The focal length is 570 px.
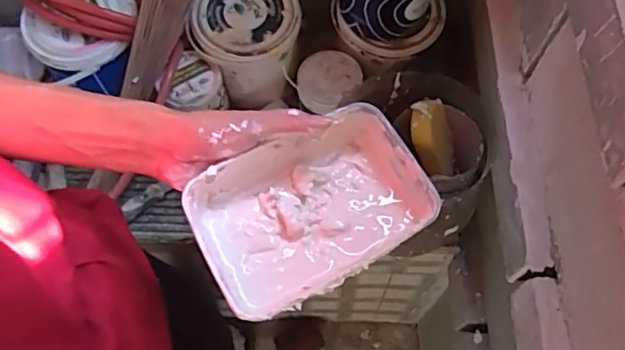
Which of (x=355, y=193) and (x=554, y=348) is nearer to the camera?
(x=355, y=193)

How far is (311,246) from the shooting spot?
426 mm

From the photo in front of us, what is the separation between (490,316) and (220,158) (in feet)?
2.146

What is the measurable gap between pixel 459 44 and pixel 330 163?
0.705 m

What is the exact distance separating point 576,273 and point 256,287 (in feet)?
1.372

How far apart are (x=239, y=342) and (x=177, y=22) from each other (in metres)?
0.798

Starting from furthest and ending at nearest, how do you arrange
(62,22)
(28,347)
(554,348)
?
(62,22), (554,348), (28,347)

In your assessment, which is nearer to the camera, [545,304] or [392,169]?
[392,169]

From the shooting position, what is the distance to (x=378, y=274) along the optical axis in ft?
3.568

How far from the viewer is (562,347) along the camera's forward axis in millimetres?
631

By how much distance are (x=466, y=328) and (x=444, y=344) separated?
1.539ft

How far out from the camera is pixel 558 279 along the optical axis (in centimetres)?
66.4

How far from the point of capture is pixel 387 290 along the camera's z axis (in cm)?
120.1

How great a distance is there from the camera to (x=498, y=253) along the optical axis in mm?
920

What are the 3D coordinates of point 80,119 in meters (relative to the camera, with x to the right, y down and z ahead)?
(-0.166, -0.040, 0.410)

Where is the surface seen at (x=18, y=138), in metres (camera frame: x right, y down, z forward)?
(-0.210, -0.026, 0.410)

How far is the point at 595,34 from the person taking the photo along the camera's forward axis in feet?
1.741

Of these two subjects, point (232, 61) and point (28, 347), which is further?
point (232, 61)

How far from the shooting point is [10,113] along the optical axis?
0.402 meters

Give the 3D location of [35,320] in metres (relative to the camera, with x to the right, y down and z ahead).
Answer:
(-0.167, 0.088, 0.346)

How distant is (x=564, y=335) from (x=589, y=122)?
0.251 m

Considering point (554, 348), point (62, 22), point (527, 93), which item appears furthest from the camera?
point (62, 22)

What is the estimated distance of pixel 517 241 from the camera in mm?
722
